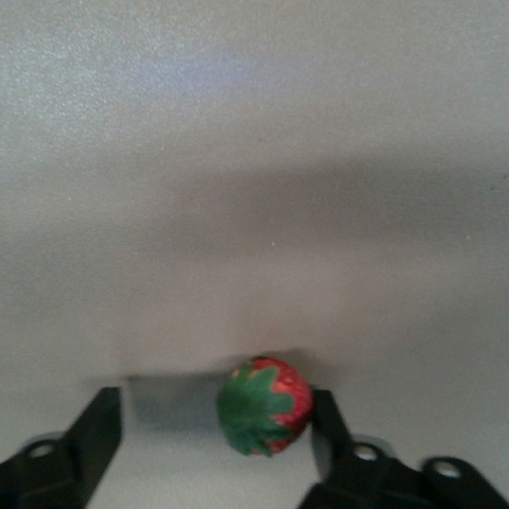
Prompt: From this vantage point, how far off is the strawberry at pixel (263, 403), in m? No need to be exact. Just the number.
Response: 0.13

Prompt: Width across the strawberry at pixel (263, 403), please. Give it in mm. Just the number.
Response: 33

